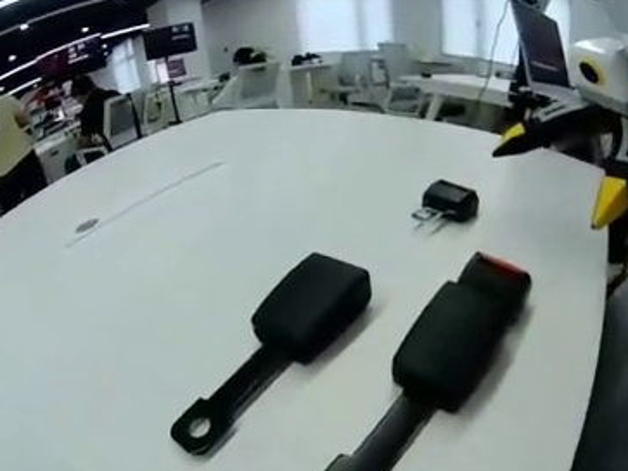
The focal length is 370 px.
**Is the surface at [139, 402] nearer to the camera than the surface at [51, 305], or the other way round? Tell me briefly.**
Looks like the surface at [139, 402].

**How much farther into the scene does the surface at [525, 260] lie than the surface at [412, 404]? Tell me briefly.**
12.0 cm, approximately.

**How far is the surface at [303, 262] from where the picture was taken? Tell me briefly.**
Depth: 25.9 cm.

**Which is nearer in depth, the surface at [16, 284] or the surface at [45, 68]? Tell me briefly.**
Closer: the surface at [16, 284]

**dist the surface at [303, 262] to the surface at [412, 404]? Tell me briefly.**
approx 12.3 cm

